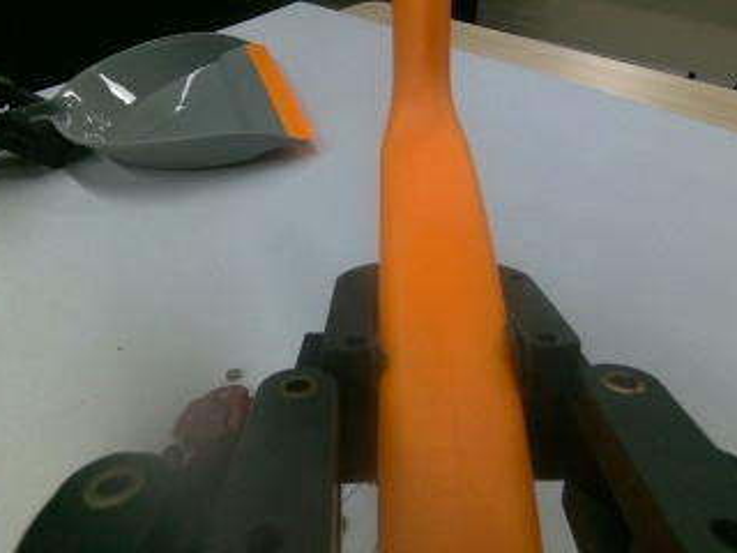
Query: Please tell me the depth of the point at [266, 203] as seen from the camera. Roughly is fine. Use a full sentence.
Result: Measured from the camera, the point at [266, 203] is 11 in away.
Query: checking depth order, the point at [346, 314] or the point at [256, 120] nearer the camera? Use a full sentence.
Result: Of the point at [346, 314] and the point at [256, 120], the camera is closer to the point at [346, 314].
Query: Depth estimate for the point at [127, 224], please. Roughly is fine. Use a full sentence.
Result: The depth of the point at [127, 224] is 11 in.
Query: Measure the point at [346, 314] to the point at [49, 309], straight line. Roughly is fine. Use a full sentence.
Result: The distance separating the point at [346, 314] and the point at [49, 309] is roughly 8 in.
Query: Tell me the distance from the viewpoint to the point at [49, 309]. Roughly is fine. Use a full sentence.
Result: Along the camera's viewing axis, the point at [49, 309] is 10 in out.
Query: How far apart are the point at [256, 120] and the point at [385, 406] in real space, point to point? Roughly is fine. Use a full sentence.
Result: From the point at [256, 120] to the point at [385, 406] it is 12 in.
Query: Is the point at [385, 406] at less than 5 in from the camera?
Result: Yes.
